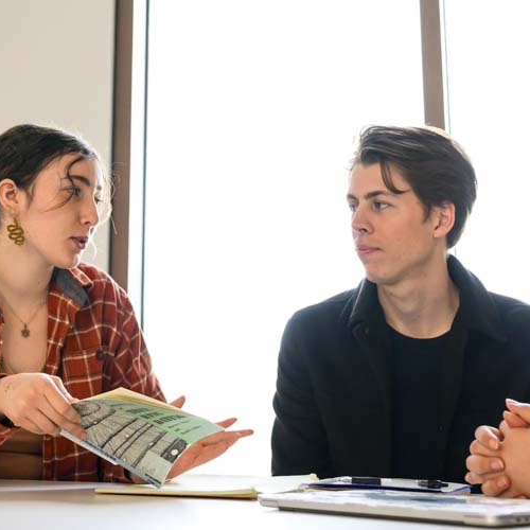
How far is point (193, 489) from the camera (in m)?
1.229
